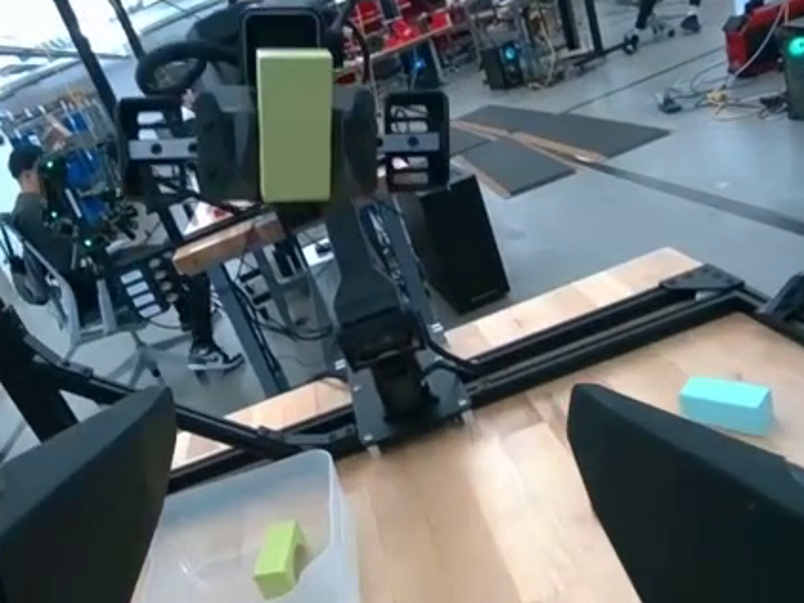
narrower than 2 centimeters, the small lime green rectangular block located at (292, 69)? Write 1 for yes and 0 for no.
0

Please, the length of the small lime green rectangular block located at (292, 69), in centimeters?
6.5 centimeters

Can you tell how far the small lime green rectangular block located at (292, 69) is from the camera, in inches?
10.3 inches

